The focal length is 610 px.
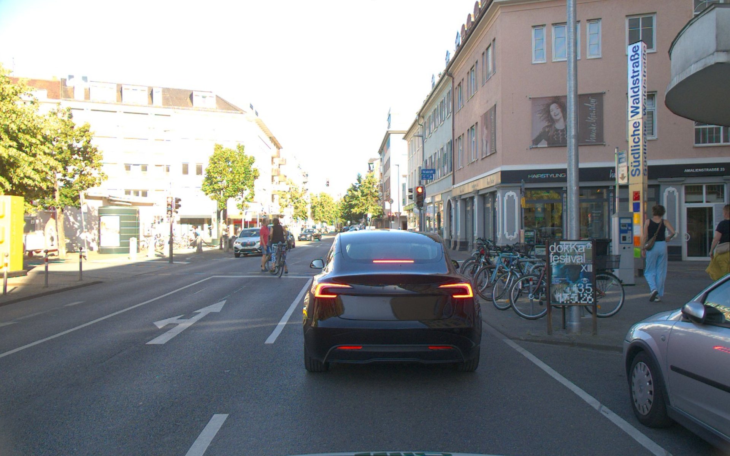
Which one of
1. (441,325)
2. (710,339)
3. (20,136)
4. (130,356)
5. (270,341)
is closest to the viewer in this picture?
(710,339)

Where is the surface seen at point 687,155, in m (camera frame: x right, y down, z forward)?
(12.90, -2.69, 25.05)

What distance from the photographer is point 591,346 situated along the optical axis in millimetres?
7913

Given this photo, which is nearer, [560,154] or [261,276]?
[261,276]

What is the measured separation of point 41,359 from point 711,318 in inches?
278

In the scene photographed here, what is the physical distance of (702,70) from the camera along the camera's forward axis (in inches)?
369

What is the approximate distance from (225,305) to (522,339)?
6.07m

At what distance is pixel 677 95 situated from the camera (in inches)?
438

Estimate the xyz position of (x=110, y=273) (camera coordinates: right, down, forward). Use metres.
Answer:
(-9.23, 1.67, 21.76)

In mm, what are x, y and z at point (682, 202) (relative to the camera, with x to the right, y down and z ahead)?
(12771, -856, 25177)

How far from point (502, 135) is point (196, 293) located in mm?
17283

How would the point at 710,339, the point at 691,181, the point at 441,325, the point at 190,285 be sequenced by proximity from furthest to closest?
the point at 691,181 > the point at 190,285 > the point at 441,325 > the point at 710,339

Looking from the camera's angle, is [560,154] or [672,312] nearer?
[672,312]

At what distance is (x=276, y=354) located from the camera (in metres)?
7.42

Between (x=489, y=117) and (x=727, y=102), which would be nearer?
(x=727, y=102)

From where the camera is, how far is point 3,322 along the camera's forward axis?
430 inches

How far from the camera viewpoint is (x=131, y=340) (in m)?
8.33

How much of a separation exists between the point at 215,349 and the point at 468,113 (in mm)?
29197

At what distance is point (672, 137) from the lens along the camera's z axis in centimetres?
2523

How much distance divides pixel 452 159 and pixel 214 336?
33240 mm

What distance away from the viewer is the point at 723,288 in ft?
13.4

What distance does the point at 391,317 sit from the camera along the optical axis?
18.6 ft

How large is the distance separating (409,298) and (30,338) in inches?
245
